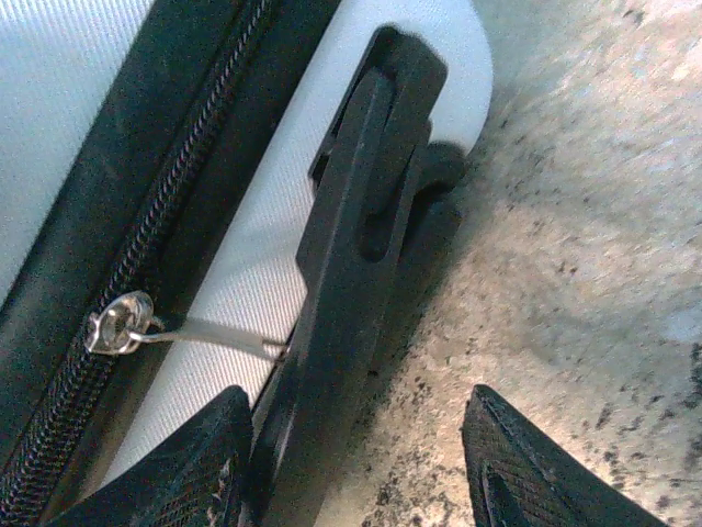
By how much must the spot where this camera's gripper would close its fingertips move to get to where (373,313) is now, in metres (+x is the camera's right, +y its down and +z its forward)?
(0.004, -0.020, 0.005)

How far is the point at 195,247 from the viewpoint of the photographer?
0.318ft

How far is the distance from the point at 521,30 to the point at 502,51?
0.01 meters

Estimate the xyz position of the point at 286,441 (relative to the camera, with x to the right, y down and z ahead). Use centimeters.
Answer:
(-1.3, 3.7, 8.8)

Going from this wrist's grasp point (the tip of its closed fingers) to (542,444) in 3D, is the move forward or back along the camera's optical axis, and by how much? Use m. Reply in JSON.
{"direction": "back", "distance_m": 0.030}

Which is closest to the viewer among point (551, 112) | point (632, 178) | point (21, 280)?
point (21, 280)

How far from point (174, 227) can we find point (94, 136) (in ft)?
0.07

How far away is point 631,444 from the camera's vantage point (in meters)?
0.11

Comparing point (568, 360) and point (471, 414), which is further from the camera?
point (568, 360)

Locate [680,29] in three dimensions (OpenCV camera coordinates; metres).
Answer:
(0.101, -0.071, 0.131)

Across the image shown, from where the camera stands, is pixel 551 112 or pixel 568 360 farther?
pixel 551 112

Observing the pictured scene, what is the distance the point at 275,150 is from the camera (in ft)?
0.34

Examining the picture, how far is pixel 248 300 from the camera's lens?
0.351 feet

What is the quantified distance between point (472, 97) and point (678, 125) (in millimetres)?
59

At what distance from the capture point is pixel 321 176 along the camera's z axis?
111 mm

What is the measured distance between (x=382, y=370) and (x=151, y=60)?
0.424ft

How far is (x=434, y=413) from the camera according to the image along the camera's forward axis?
147 millimetres

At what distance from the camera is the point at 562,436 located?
0.12 meters

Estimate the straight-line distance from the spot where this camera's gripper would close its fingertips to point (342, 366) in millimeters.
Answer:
10

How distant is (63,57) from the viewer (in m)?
0.08

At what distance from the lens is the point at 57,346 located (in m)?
0.09

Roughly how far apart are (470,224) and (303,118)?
0.08 meters

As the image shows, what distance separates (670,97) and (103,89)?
0.15 meters

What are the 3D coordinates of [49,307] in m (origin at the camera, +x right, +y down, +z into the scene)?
(-0.059, 0.009, 0.083)

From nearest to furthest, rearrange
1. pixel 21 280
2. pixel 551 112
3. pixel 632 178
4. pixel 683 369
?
pixel 21 280 → pixel 683 369 → pixel 632 178 → pixel 551 112

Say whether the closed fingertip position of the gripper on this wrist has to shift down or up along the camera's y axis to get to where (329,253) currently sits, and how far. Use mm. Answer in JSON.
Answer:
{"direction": "up", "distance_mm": 34}

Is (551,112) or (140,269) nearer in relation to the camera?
(140,269)
